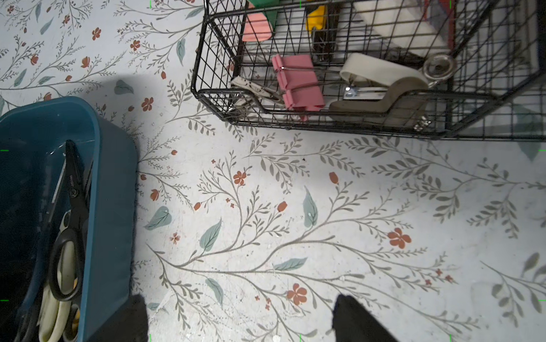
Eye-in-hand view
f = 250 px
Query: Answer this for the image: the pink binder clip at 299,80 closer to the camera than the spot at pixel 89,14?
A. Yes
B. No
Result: A
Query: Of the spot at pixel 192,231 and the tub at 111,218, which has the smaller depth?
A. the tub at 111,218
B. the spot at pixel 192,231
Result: A
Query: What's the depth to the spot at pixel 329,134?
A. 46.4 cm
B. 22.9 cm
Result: B
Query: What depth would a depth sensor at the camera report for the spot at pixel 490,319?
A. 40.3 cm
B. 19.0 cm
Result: B
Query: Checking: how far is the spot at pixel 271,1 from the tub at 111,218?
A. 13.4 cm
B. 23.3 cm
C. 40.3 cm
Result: B
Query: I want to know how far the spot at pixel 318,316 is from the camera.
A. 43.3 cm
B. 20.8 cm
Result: B
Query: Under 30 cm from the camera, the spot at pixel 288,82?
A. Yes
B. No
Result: A
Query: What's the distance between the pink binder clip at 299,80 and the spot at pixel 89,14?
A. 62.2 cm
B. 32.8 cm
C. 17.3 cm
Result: B
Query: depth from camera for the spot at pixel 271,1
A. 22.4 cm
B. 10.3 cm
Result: A
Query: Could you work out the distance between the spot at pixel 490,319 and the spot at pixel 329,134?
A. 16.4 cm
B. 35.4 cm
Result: A
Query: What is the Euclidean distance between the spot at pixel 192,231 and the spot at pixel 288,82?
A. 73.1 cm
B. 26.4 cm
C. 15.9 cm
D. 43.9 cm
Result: C
